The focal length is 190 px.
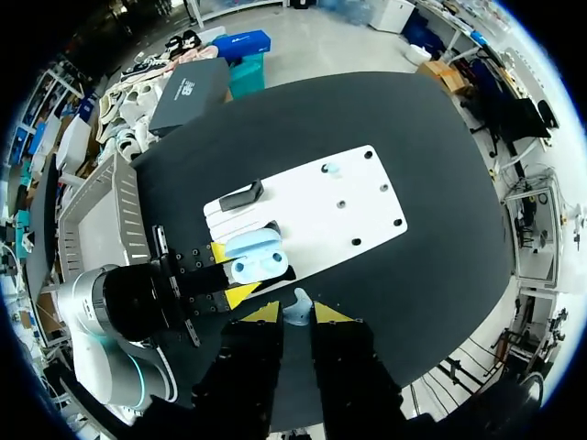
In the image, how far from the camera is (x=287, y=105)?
303mm

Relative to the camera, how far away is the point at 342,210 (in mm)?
284

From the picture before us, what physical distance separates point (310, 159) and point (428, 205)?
0.763 feet

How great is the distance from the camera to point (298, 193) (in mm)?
284

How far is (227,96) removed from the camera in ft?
1.924

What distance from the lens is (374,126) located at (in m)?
0.305

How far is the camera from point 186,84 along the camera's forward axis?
0.429 meters

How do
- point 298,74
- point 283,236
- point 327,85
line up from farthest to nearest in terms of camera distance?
1. point 298,74
2. point 327,85
3. point 283,236

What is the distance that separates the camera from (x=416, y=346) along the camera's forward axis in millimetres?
286

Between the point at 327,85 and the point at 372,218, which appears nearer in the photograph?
the point at 372,218

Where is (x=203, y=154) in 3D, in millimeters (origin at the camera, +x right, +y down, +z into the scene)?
(-166, -134, 294)

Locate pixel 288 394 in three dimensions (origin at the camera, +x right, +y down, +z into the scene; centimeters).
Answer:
(-1.8, 31.7, 27.2)

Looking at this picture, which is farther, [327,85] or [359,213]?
[327,85]

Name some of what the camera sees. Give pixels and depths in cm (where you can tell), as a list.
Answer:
- white board [323, 209]: 28.4 cm
- small light-blue earbud [301, 311]

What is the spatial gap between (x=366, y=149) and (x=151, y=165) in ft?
1.340

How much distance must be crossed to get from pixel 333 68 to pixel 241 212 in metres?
1.601

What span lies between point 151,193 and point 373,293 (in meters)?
0.438

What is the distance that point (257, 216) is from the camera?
0.281 meters
